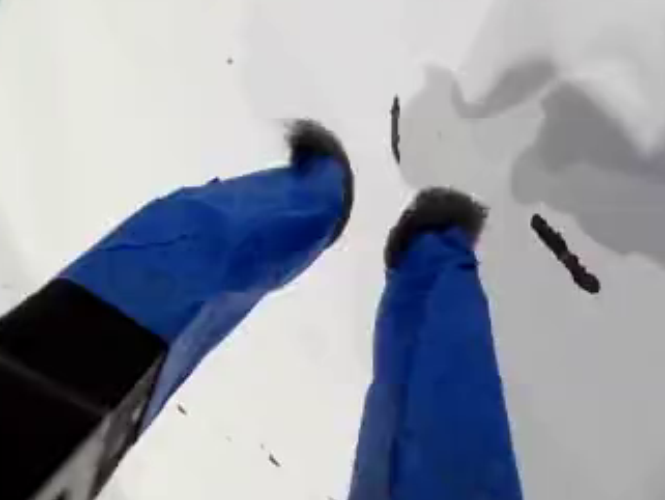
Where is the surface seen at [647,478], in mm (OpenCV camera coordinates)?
(50, 36, 157)

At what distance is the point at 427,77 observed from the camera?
0.17 m

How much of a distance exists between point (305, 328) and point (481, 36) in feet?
0.26

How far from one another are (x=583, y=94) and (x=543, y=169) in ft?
0.05

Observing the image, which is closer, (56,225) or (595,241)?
(595,241)

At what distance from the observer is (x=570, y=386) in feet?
0.54

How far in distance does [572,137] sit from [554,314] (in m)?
0.03

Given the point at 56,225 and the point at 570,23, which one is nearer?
the point at 570,23

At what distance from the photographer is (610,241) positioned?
151 mm

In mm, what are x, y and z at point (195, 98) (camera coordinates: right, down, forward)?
(-29, -32, 222)

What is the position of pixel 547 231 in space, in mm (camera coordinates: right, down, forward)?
(34, -3, 159)

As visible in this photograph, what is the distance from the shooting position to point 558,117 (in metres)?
0.15

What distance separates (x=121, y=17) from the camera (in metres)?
0.24

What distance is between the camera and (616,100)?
0.14m

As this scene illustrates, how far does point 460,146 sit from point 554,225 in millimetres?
22

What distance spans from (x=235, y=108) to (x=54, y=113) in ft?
0.27

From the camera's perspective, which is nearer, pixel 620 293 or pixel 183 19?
pixel 620 293

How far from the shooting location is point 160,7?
0.739 feet

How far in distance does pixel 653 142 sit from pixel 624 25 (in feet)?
0.05

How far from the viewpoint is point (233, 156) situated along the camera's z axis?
21.6cm

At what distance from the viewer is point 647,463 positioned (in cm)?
15.6
